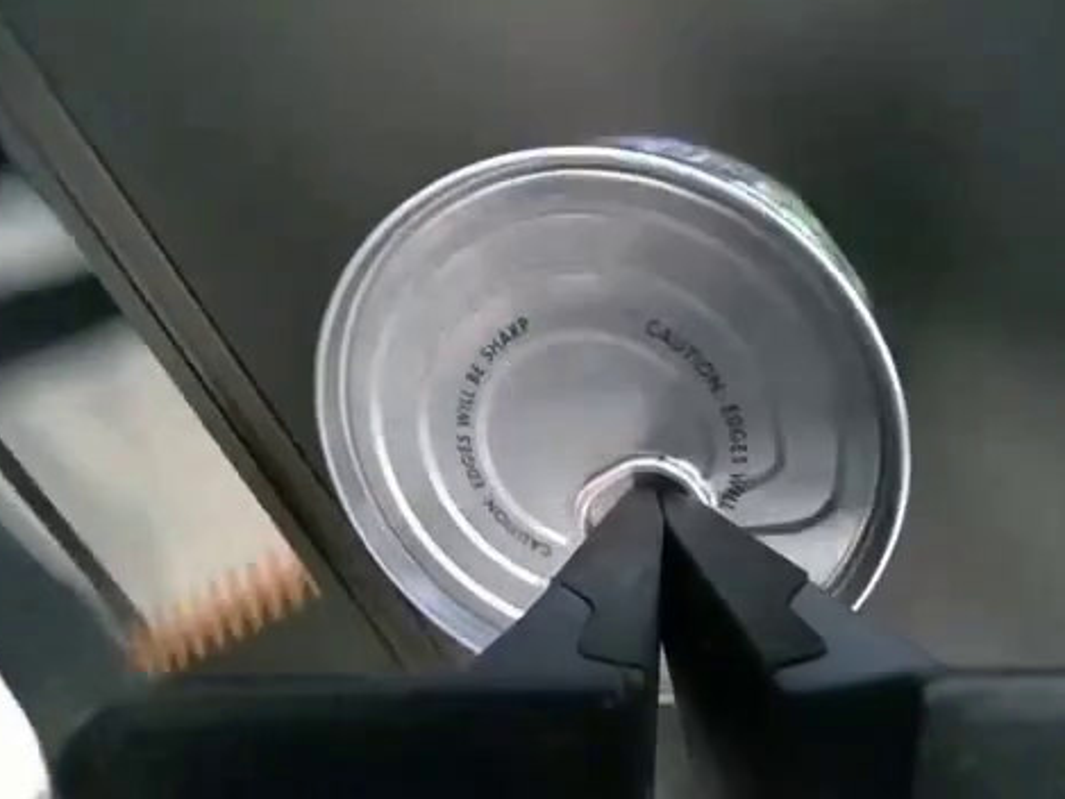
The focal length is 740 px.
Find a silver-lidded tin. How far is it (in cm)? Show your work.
Location: (600, 323)
Endpoints: (319, 420), (889, 352)
Size in the image = √((889 - 319)² + (420 - 352)²) = 574 px
Physical size ≈ 8.6 cm
Distance from the camera = focal length · physical size / size in the image = 740 · 8.6 / 574 = 11.1 cm
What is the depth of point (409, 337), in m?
0.110
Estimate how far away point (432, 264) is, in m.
0.105
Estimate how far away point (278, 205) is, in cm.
13.5
